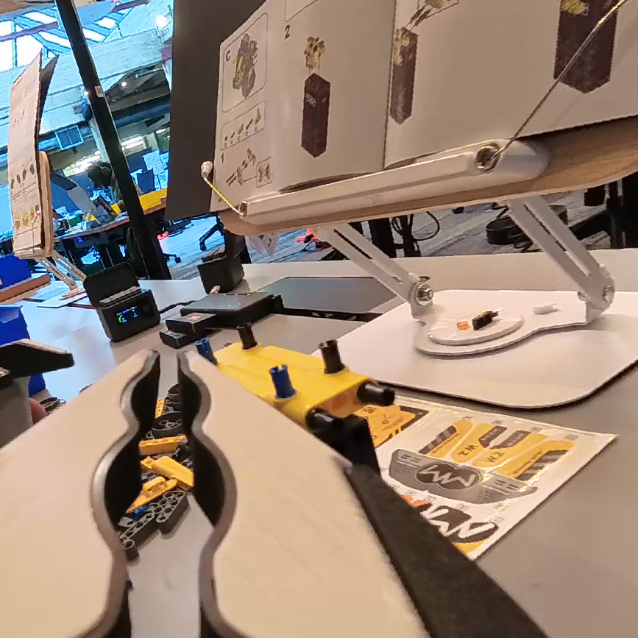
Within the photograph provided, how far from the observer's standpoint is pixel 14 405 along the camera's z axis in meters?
0.243

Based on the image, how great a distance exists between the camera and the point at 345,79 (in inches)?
15.11

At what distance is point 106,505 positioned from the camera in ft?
0.272

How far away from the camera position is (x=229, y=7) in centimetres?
49.2

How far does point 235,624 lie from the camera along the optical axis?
0.066m

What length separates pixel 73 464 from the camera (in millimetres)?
87

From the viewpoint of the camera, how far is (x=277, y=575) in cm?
7.4

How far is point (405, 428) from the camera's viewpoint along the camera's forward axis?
0.376m

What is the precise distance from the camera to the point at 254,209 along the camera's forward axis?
43.4cm
